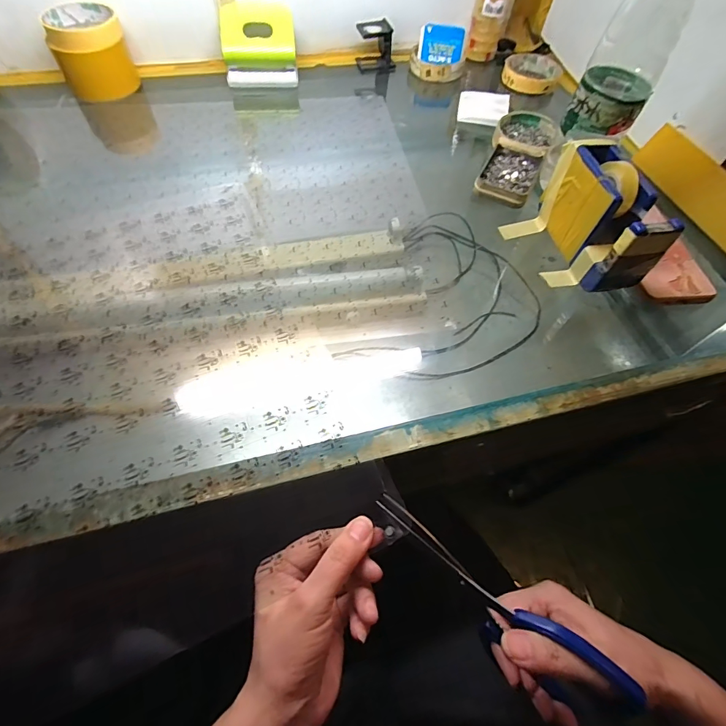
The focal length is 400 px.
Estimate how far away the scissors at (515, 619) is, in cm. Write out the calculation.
Edge pixels: (376, 505), (646, 704)
Physical size parallel to the image plane ≈ 21.6 cm
Size in the image = √((646 - 376)² + (704 - 505)²) = 335 px
Depth = focal length × physical size / size in the image = 400 × 21.6 / 335 = 25.8 cm
